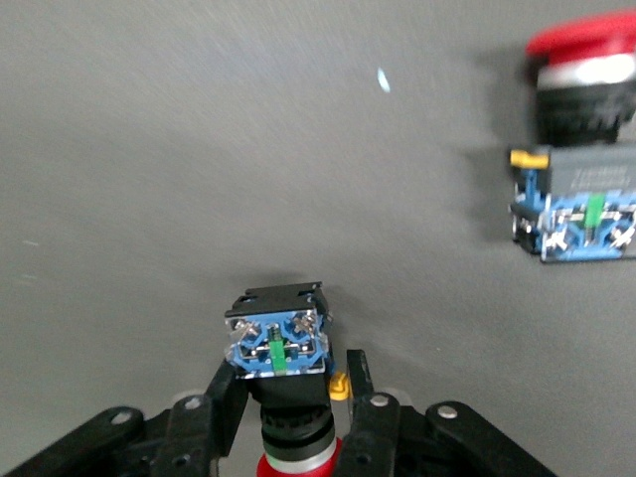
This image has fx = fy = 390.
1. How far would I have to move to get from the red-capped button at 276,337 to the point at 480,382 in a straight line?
0.105 metres
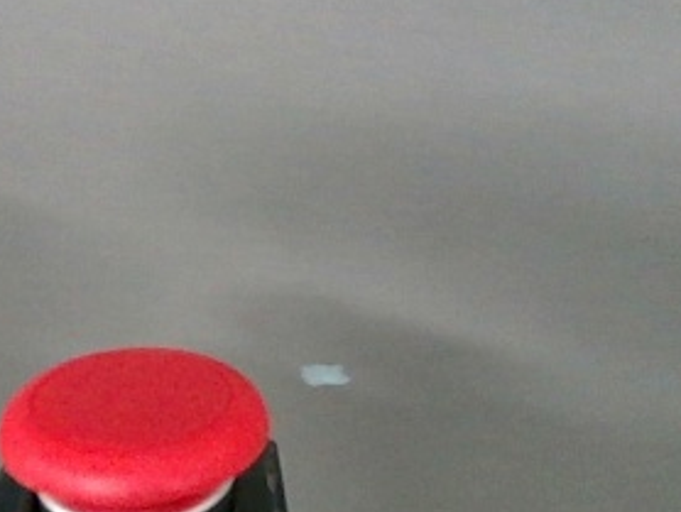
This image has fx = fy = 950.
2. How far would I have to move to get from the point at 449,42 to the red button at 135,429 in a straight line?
0.135 metres
